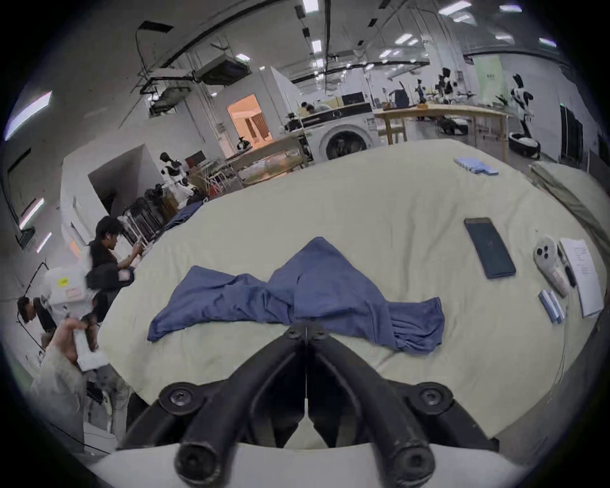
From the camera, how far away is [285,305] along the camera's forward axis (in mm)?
293

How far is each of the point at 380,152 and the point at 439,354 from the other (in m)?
0.929

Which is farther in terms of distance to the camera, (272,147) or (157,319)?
(272,147)

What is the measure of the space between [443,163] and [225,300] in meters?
0.869

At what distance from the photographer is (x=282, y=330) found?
29.1cm

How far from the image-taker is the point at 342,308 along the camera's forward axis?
9.57 inches

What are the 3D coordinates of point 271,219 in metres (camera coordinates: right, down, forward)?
(-0.115, -0.086, 0.609)

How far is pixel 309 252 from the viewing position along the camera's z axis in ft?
1.320

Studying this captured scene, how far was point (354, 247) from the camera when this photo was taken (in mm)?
381

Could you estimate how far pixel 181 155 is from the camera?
4280mm

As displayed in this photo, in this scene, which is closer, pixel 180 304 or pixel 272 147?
pixel 180 304

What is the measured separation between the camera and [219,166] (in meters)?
1.570

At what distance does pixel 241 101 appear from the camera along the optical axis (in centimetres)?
479.9

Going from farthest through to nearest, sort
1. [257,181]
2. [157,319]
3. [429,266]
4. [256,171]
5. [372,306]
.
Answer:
1. [256,171]
2. [257,181]
3. [157,319]
4. [429,266]
5. [372,306]

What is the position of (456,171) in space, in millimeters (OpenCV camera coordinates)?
(543, -261, 463)

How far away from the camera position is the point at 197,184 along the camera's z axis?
4.046m

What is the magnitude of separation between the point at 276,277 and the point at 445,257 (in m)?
0.330

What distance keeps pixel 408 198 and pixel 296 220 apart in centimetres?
33.6

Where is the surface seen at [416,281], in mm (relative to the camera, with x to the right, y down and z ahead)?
(191, 63, 268)

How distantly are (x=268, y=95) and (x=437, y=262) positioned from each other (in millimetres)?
6706

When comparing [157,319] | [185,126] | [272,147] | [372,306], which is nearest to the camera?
[372,306]

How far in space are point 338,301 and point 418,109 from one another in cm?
168.8

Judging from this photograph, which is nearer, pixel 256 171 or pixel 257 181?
pixel 257 181
